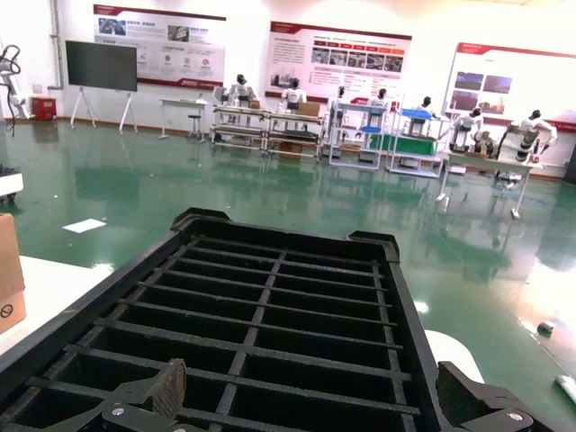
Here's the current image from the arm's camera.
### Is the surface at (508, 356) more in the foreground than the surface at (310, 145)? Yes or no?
Yes

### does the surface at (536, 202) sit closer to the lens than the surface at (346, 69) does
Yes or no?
Yes

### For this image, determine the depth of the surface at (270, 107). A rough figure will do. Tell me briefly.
Estimated at 21 ft.

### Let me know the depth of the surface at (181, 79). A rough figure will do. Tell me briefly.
It's about 21 ft away.

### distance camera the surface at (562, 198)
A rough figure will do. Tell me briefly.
18 ft, roughly.

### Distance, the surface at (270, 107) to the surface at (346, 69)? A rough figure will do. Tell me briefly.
About 5 ft apart.

